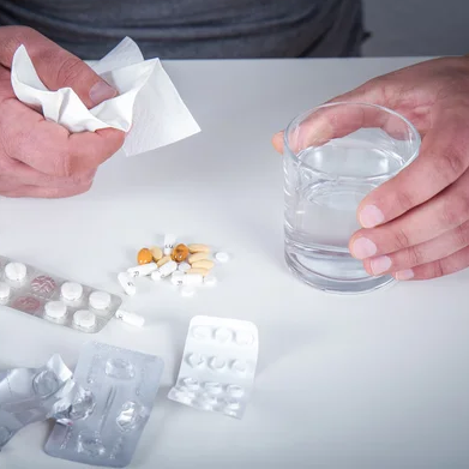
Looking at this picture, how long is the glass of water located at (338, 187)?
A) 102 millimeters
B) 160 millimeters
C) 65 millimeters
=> A) 102 millimeters
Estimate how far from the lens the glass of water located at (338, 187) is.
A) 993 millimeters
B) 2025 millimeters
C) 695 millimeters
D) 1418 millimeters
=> C) 695 millimeters
